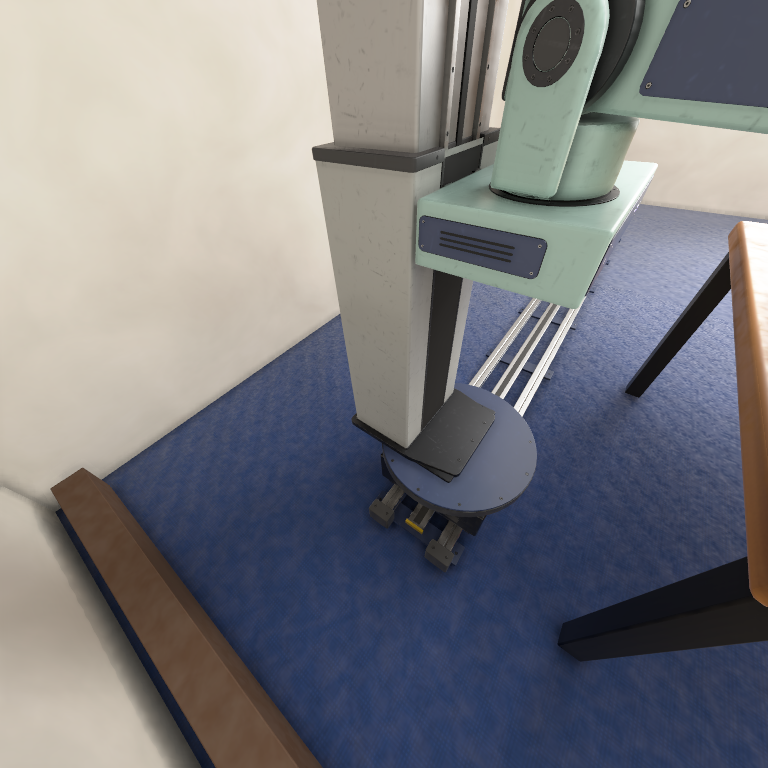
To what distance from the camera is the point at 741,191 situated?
251.7cm

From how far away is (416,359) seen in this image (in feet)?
2.09

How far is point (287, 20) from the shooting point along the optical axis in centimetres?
98.9

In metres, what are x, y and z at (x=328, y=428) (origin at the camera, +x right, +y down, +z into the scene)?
(-0.221, 0.177, 1.217)

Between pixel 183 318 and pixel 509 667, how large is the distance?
55.50 inches

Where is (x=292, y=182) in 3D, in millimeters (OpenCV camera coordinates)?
(-367, -808, 1227)

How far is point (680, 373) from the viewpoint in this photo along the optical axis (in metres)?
1.35

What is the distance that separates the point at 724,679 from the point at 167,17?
2.07 metres

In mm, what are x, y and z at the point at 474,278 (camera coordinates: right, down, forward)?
(124, -145, 420)

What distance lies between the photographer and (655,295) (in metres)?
1.80

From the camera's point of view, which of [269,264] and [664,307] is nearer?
[269,264]

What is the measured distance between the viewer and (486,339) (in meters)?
1.57

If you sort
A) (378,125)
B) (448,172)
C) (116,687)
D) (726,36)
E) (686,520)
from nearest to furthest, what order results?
(726,36) → (378,125) → (448,172) → (116,687) → (686,520)

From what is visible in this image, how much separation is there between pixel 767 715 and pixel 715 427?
854mm

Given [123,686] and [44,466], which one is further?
[44,466]

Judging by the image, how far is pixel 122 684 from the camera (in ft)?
2.09

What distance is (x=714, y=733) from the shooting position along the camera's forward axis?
0.63m

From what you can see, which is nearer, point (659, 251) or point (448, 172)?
point (448, 172)

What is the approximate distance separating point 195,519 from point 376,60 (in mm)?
1189

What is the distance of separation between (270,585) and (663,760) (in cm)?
92.7

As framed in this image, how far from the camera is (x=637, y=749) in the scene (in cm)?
62.4

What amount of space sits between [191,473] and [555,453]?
4.302ft

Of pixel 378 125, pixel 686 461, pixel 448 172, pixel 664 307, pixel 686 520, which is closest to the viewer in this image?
pixel 378 125
